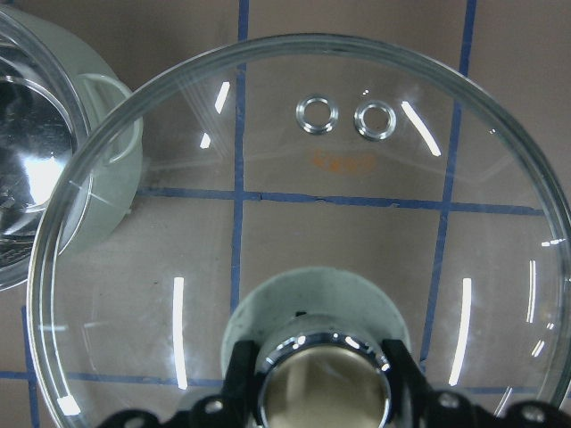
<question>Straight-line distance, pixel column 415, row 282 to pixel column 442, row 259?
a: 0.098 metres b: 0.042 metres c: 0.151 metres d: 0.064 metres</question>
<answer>b</answer>
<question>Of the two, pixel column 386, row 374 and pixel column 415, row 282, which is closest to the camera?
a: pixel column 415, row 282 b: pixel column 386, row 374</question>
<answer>b</answer>
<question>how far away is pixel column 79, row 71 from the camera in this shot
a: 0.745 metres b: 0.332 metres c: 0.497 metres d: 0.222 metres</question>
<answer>b</answer>
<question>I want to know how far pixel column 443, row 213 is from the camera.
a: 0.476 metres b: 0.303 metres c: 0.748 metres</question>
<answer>a</answer>
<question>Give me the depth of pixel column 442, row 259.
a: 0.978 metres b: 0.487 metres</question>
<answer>b</answer>
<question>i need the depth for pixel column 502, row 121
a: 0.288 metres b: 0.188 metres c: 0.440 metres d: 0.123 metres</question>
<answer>b</answer>
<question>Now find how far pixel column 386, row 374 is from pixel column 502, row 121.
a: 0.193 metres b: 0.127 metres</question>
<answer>b</answer>
